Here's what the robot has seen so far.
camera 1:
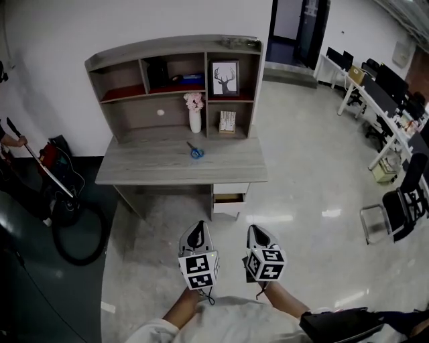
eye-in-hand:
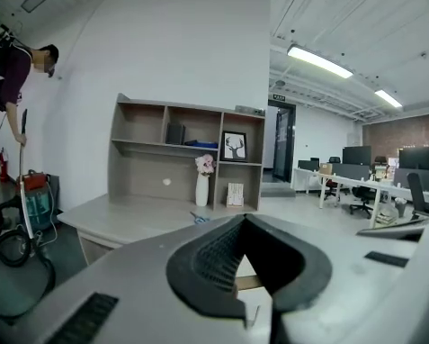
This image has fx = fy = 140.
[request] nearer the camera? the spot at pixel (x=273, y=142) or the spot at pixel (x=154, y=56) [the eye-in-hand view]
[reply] spot at pixel (x=154, y=56)
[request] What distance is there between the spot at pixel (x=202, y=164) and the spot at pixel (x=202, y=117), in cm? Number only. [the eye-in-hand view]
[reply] 30.2
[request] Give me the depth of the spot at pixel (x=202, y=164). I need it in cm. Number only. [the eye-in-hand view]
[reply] 75.1
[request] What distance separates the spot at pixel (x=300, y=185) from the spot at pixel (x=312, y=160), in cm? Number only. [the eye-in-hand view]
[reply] 96.8
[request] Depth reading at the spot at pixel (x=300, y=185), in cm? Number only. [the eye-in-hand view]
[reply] 355.6
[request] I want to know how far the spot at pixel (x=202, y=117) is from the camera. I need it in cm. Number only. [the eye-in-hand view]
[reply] 81.4
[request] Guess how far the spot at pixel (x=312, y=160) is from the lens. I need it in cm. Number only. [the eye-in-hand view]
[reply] 286.6
